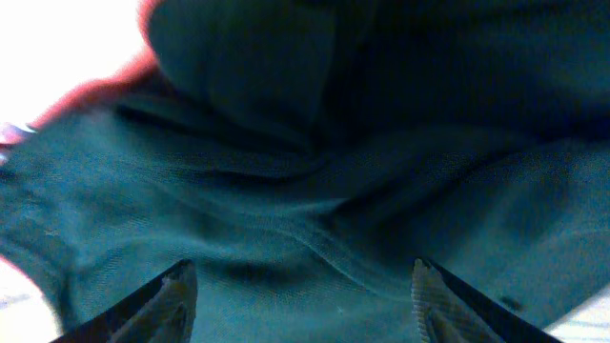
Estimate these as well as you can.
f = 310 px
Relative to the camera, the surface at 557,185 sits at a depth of 15 centimetres.
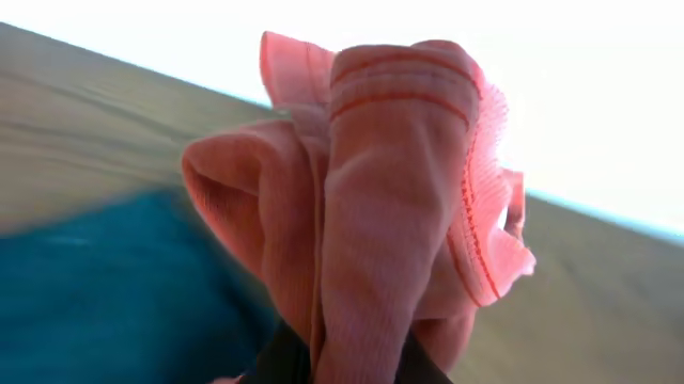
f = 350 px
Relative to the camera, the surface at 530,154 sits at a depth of 45 centimetres.
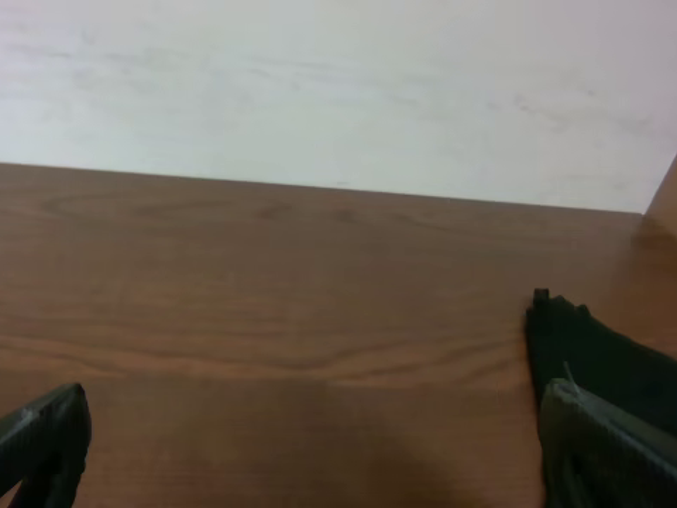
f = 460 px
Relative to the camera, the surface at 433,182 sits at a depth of 64 centimetres.
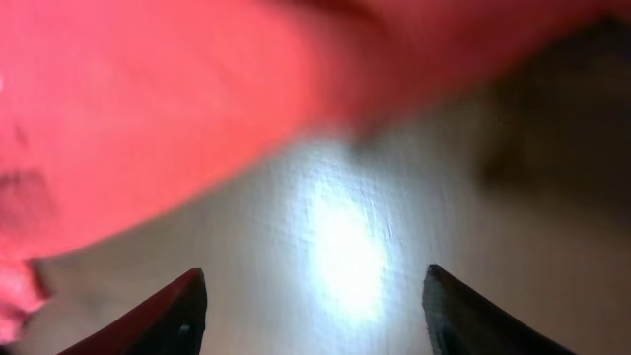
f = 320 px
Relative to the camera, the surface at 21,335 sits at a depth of 32 centimetres.
